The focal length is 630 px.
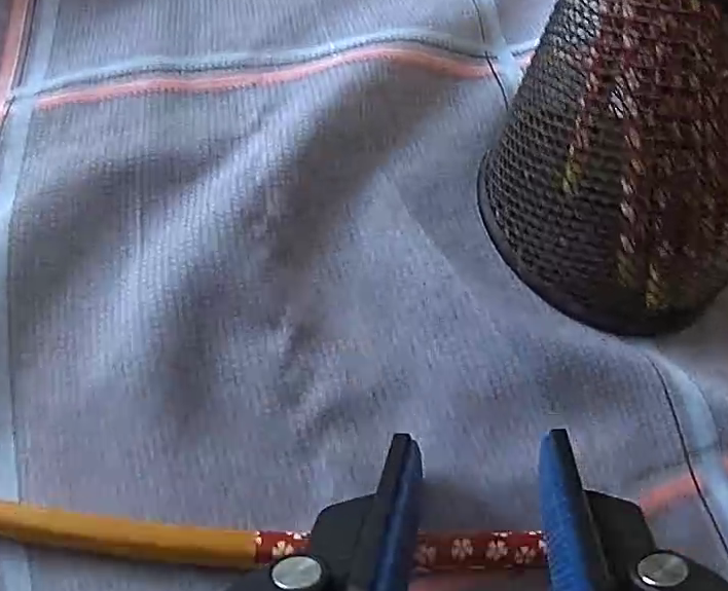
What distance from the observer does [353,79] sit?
17.7 cm

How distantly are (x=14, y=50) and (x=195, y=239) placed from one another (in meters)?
0.103

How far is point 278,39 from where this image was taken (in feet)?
0.626

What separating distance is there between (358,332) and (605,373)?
0.060 metres

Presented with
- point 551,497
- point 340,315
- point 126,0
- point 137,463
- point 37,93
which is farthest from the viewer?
point 126,0

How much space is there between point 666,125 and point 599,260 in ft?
0.134

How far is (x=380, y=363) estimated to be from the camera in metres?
0.140

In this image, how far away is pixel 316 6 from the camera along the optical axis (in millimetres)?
200

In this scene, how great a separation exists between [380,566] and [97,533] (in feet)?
0.202

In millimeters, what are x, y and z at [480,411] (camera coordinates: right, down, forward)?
(25, 26, 137)

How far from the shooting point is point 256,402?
13.2 cm

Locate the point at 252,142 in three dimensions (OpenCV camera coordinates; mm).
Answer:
(-31, -40, 164)

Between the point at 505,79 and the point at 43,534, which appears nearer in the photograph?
the point at 43,534

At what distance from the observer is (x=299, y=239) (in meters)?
0.152

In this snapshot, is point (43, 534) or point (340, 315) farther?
point (340, 315)

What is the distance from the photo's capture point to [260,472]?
12.4 cm

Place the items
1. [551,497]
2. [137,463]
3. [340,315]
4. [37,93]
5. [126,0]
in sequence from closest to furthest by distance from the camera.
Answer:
[551,497] < [137,463] < [340,315] < [37,93] < [126,0]

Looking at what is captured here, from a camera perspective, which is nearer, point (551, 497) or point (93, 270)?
point (551, 497)

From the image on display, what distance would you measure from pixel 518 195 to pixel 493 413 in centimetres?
5.4

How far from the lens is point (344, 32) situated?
0.195 metres

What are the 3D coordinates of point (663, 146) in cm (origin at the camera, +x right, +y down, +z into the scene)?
(5.7, -2.9, 11.0)

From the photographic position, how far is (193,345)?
0.135 m

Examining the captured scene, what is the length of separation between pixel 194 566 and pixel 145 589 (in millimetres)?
11
